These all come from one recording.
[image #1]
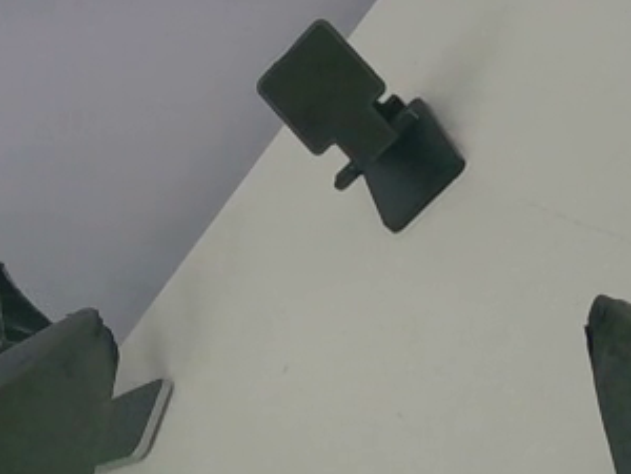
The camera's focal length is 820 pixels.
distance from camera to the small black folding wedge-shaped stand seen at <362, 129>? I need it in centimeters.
The camera depth at the small black folding wedge-shaped stand seen at <362, 129> is 54.3 centimeters.
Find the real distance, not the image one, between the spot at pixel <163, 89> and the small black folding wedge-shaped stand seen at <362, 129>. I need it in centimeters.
The distance of the spot at pixel <163, 89> from the small black folding wedge-shaped stand seen at <362, 129> is about 37.0 centimeters.
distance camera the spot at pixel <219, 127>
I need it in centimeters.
Seen from the camera, the spot at pixel <219, 127> lies at a depth of 88.3 centimeters.
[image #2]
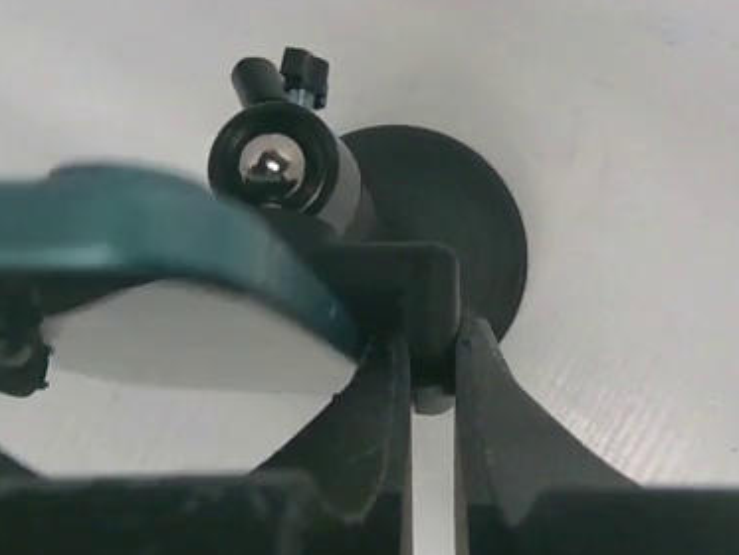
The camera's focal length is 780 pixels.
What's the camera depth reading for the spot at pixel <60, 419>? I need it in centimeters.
The spot at pixel <60, 419> has a depth from the camera of 34.7 centimeters.
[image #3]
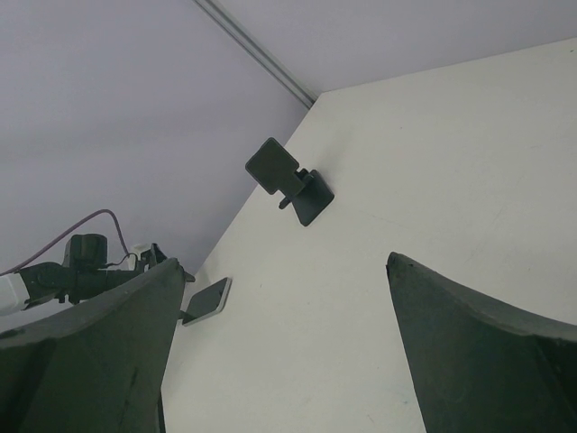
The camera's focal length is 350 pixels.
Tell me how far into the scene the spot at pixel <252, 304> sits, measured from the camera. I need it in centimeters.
Seen from the camera, the spot at pixel <252, 304> lies at a depth of 56.0 centimeters.
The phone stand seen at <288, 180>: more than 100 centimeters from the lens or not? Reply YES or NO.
NO
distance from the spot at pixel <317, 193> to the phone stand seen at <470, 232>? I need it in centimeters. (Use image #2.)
A straight line from the spot at pixel <317, 193> to the phone stand seen at <470, 232> would be 15.1 centimeters long.
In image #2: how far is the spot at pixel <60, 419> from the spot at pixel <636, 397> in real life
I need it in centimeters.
The spot at pixel <636, 397> and the spot at pixel <60, 419> sit about 24.5 centimeters from each other.
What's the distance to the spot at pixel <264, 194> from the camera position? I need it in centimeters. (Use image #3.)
The camera is separated from the spot at pixel <264, 194> by 78.0 centimeters.
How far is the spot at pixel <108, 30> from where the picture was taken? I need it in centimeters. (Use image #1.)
Seen from the camera, the spot at pixel <108, 30> lies at a depth of 81.8 centimeters.
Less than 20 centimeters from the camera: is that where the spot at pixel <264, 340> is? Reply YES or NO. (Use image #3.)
NO
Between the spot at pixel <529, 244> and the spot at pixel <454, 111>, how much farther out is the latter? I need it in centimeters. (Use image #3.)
The additional distance from the camera to the spot at pixel <454, 111>, beyond the spot at pixel <529, 244>, is 16.2 centimeters.
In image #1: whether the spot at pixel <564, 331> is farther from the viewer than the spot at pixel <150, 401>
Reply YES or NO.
NO
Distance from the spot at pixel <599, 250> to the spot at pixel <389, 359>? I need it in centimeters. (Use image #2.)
The Euclidean distance from the spot at pixel <389, 359> to the spot at pixel <599, 250> measures 22.8 centimeters.
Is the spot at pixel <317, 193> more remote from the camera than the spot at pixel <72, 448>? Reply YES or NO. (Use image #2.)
NO
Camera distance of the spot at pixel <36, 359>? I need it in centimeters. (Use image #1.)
The spot at pixel <36, 359> sits 11.8 centimeters from the camera.
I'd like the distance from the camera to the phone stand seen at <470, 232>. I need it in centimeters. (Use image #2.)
From the lens, the phone stand seen at <470, 232> is about 30.6 centimeters away.
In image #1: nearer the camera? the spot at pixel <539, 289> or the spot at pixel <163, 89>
Looking at the spot at pixel <539, 289> and the spot at pixel <163, 89>, what sits nearer the lens is the spot at pixel <539, 289>.
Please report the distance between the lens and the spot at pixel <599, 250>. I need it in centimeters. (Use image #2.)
The image puts the spot at pixel <599, 250> at a depth of 32.4 centimeters.
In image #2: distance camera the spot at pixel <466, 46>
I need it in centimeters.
From the lens, the spot at pixel <466, 46> is about 34.4 centimeters away.
